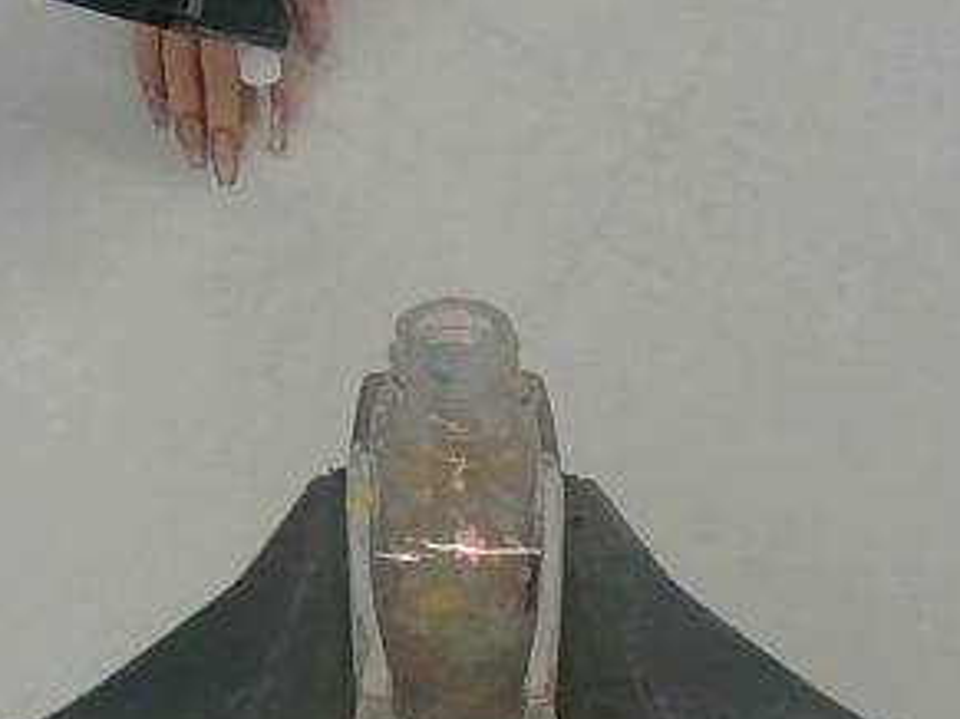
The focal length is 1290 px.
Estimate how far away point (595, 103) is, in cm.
55.9
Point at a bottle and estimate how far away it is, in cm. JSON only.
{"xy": [456, 479], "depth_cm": 12.1}
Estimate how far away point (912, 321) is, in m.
0.50
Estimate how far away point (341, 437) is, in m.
0.47
